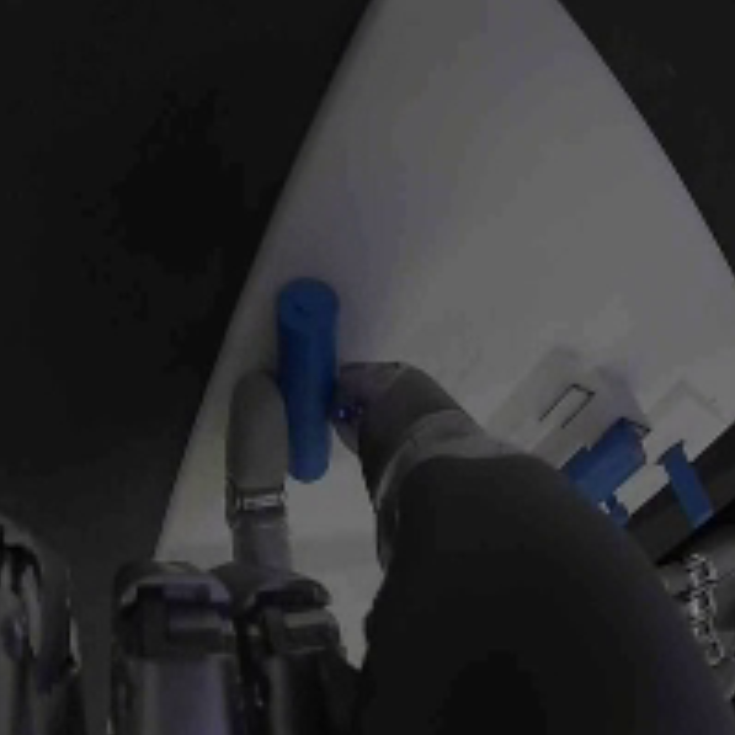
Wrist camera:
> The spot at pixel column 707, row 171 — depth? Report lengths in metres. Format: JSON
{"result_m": 0.152}
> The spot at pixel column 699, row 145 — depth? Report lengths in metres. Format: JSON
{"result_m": 0.143}
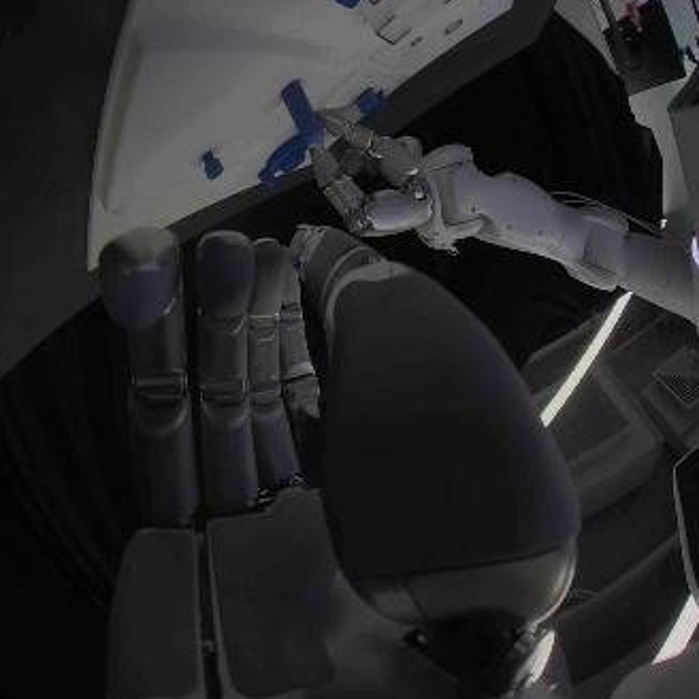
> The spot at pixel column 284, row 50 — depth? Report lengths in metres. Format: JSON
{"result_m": 0.126}
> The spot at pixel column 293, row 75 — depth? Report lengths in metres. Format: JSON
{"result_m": 0.149}
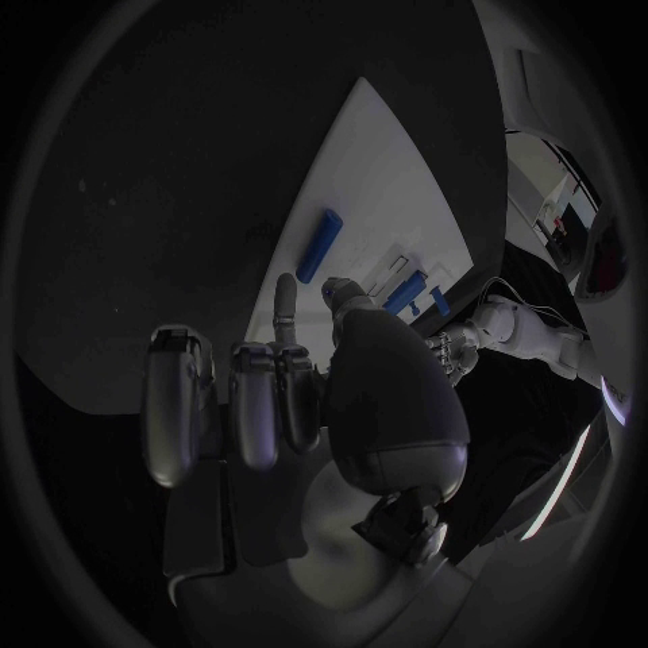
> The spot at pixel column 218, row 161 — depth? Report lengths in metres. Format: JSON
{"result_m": 0.077}
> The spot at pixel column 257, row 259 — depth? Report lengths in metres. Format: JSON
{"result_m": 0.140}
